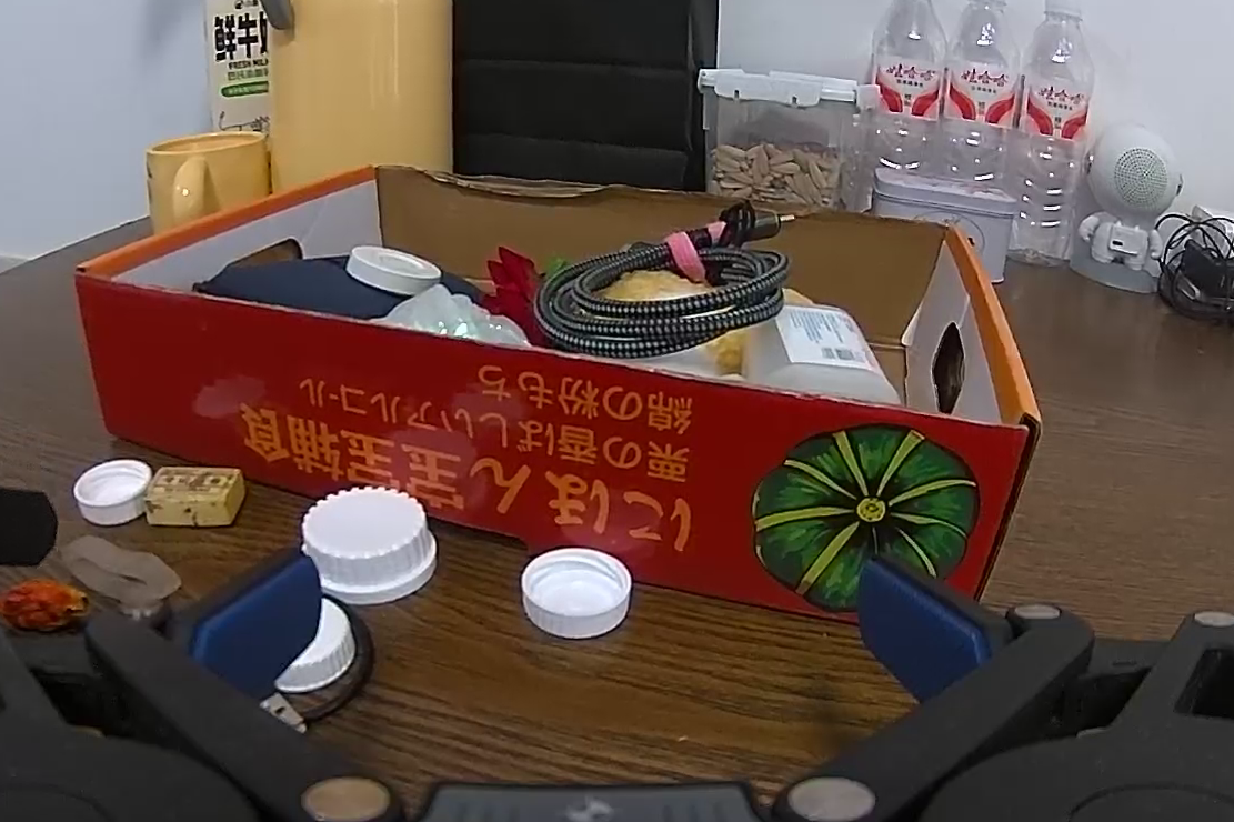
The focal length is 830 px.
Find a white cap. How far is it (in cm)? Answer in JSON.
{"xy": [575, 591], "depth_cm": 22.1}
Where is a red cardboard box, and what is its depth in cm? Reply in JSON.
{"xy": [545, 438], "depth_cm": 22.6}
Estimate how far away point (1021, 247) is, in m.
0.615
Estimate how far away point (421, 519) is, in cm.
23.8
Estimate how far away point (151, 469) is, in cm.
28.1
